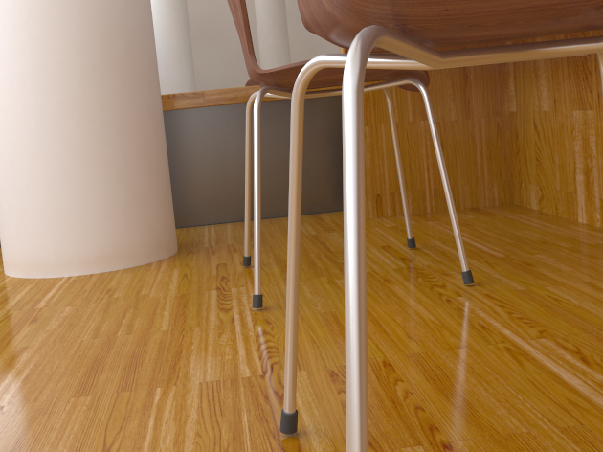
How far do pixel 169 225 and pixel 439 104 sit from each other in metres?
0.85

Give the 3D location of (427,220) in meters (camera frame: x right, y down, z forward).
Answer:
(0.33, -0.01, 2.27)

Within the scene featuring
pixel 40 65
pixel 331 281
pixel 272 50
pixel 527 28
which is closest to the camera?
pixel 527 28

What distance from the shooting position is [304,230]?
2301 millimetres

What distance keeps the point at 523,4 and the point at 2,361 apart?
1.00 metres

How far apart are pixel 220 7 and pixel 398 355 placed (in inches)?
497

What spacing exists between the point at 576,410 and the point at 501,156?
5.37 ft

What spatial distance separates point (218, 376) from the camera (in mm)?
1078

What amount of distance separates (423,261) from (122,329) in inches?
25.1

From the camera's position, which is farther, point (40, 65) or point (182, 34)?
point (182, 34)

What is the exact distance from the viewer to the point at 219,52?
43.3 feet

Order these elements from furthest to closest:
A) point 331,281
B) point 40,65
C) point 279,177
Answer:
point 279,177 → point 40,65 → point 331,281

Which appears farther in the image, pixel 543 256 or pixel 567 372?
pixel 543 256

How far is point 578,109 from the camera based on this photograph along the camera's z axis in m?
1.95

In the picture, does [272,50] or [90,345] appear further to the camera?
[272,50]

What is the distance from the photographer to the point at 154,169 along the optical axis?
6.61 ft

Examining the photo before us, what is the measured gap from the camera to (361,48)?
477mm

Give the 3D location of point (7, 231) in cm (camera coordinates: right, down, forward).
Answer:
(-69, 1, 197)

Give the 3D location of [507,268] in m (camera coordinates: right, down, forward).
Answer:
(0.38, 0.08, 1.57)

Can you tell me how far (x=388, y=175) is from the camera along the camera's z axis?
2401 mm

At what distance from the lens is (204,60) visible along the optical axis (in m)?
13.2

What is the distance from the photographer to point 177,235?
245 centimetres

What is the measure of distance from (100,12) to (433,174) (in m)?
1.04
